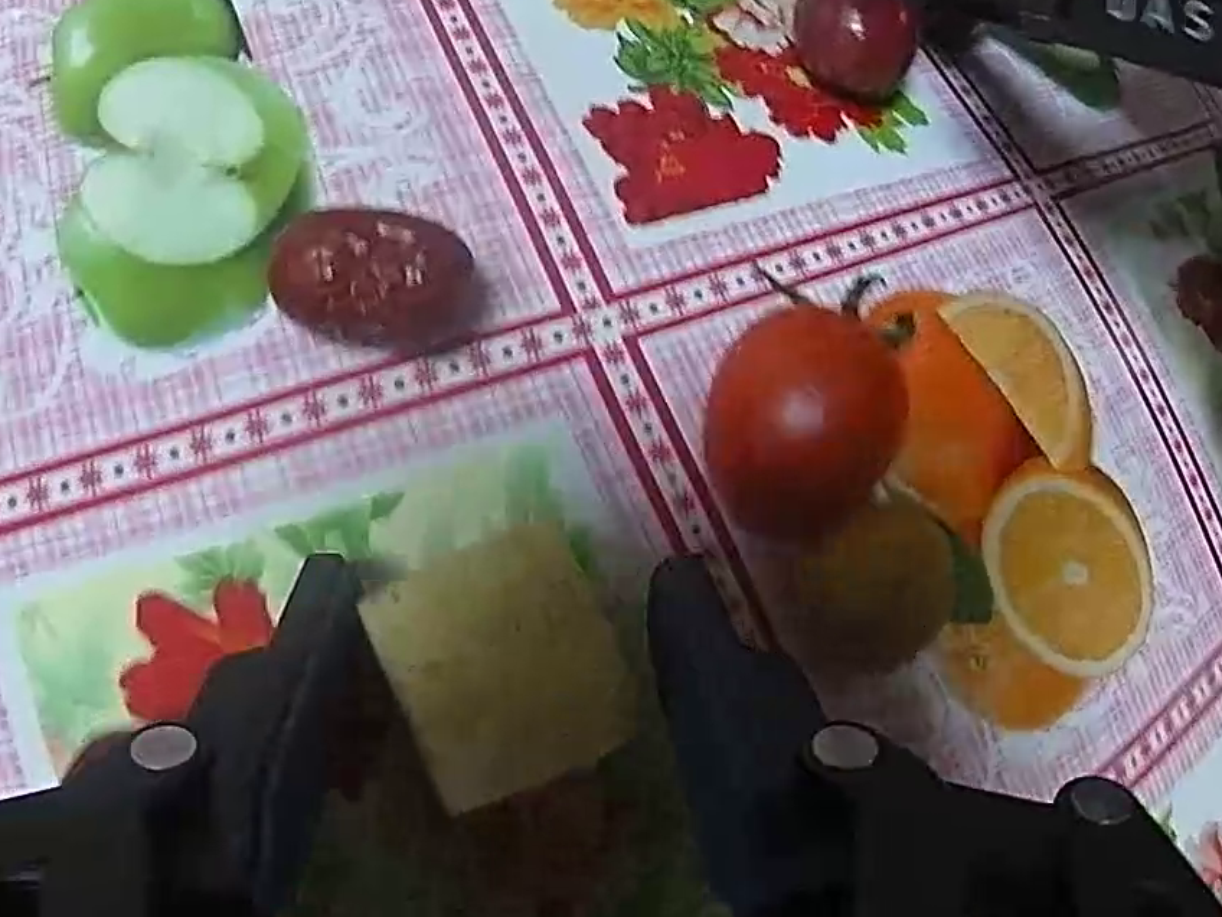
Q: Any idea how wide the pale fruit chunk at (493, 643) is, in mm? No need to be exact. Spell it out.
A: twenty-eight millimetres
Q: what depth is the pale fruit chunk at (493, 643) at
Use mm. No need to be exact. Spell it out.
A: one hundred two millimetres
